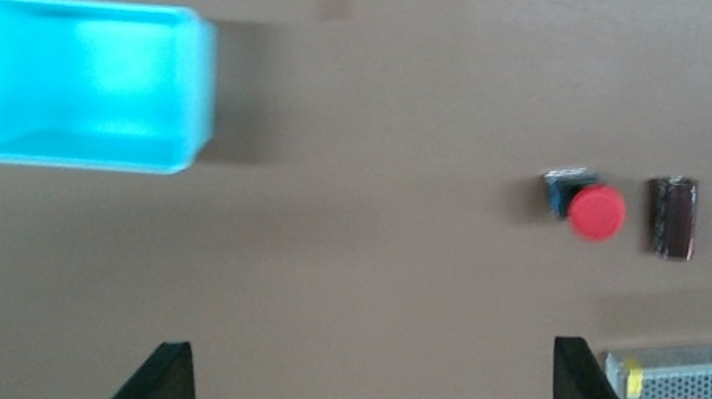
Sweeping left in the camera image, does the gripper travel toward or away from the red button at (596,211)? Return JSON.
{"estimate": "away from"}
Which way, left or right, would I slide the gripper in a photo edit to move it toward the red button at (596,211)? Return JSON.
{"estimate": "right"}
